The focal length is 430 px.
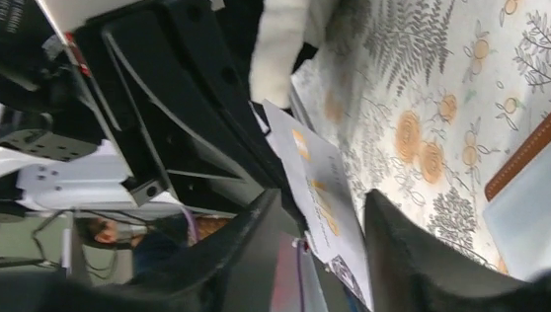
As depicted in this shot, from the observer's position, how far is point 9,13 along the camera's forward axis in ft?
0.765

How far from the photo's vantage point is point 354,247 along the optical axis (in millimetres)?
160

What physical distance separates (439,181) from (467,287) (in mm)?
219

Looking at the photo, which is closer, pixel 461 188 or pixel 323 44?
pixel 461 188

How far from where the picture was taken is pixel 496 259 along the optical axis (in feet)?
0.690

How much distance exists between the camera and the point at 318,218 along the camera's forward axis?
18.0 centimetres

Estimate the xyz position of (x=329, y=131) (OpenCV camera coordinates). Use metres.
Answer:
(0.066, -0.029, 0.511)

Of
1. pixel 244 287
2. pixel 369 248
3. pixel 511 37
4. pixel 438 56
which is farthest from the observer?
pixel 438 56

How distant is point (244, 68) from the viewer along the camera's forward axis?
0.409 metres

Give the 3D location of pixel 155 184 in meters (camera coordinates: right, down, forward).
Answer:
(-0.062, 0.015, 0.233)

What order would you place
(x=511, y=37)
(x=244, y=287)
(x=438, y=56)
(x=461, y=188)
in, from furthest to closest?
(x=438, y=56), (x=461, y=188), (x=511, y=37), (x=244, y=287)

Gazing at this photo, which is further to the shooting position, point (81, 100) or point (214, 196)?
point (81, 100)

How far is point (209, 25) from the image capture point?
0.672ft

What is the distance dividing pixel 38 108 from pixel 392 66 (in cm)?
25.8

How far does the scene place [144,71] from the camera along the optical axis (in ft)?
0.628

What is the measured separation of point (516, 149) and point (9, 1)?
270mm

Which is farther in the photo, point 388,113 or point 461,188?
point 388,113

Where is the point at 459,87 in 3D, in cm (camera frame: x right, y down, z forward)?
(11.3, -4.2, 24.9)

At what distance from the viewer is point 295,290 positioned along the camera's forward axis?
2.024 feet

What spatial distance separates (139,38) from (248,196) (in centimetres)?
8.6

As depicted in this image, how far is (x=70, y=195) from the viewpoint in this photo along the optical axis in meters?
0.496

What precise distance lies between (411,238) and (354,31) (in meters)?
0.383

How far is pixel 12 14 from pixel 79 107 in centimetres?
8.2
